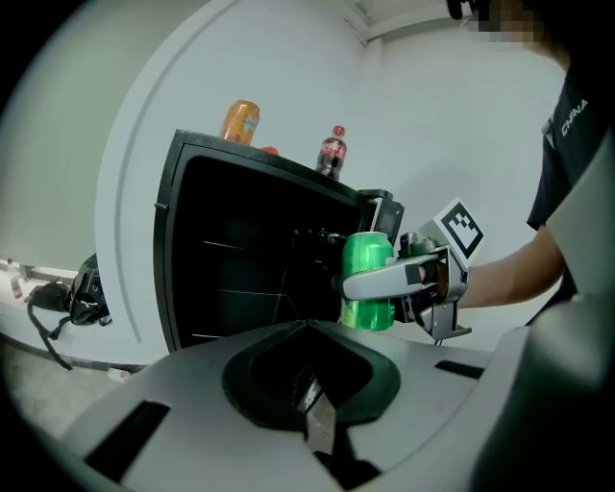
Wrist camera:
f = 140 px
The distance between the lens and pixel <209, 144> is 15.4 centimetres.
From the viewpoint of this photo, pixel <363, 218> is 29.3 centimetres away.
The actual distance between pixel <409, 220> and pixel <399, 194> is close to 12.2 centimetres.
